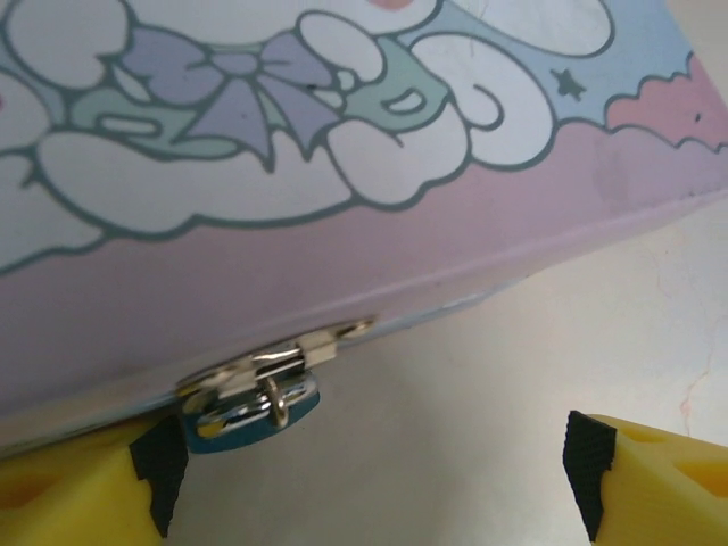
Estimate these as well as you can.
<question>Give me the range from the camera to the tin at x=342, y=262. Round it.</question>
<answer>0.04 m</answer>
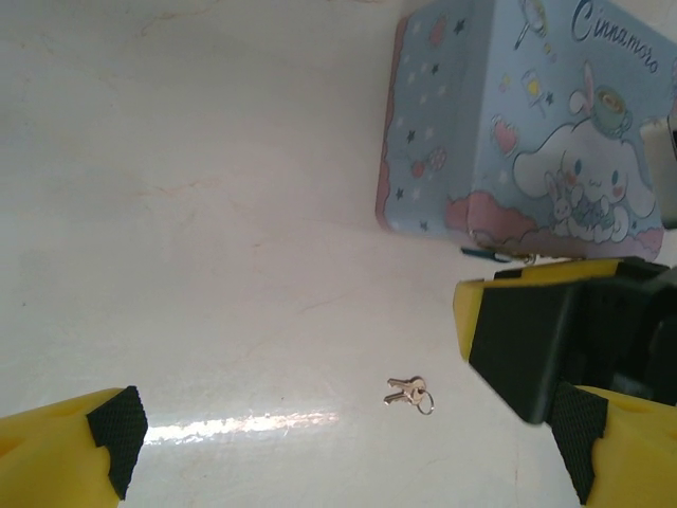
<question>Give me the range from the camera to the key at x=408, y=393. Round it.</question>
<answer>0.27 m</answer>
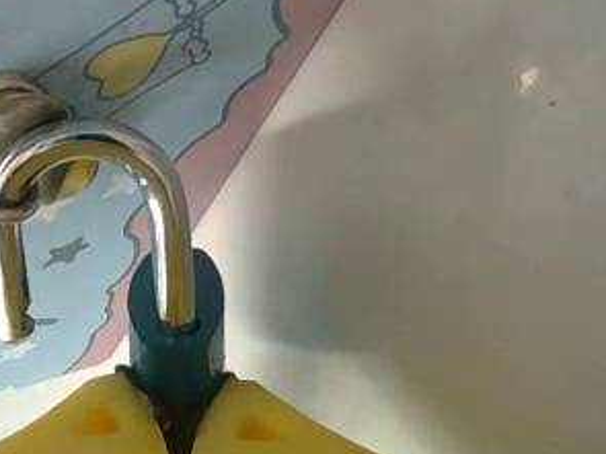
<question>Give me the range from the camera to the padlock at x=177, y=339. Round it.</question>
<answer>0.09 m</answer>
